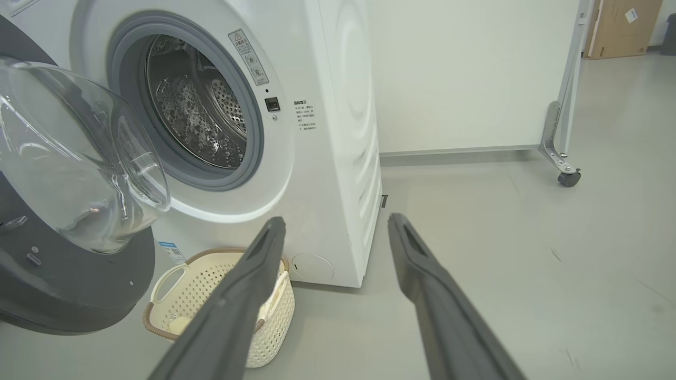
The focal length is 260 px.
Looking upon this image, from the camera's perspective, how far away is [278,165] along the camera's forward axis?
50.0cm

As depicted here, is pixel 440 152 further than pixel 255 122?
Yes

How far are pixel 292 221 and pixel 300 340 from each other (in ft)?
0.869

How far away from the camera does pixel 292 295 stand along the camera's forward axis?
60.3 centimetres

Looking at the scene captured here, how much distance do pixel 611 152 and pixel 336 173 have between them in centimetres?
116.4

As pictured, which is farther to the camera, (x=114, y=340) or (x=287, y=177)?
(x=114, y=340)

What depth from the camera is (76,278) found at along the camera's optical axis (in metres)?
0.268

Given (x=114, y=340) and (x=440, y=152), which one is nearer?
(x=114, y=340)

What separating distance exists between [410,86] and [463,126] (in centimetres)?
25.8

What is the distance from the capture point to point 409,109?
1.003 meters

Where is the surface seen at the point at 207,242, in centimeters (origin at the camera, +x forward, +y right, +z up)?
(68.5, -33.6, -14.1)

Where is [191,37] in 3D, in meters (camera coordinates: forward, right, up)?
(0.397, -0.221, 0.232)

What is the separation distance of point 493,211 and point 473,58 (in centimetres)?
50.9

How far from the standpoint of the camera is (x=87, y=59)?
47.7cm

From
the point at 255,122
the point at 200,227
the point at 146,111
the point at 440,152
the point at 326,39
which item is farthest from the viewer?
the point at 440,152

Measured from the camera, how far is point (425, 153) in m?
1.088

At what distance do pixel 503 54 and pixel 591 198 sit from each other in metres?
0.529

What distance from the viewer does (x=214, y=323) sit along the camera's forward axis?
0.066m

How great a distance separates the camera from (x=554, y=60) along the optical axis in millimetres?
820

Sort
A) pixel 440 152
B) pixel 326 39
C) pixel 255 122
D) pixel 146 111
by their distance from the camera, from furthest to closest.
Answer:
pixel 440 152 → pixel 146 111 → pixel 255 122 → pixel 326 39

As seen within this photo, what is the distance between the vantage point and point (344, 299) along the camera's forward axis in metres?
0.638

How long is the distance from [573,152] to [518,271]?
71.2 cm

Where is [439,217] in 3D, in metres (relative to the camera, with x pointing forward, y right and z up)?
(0.831, 0.328, -0.092)
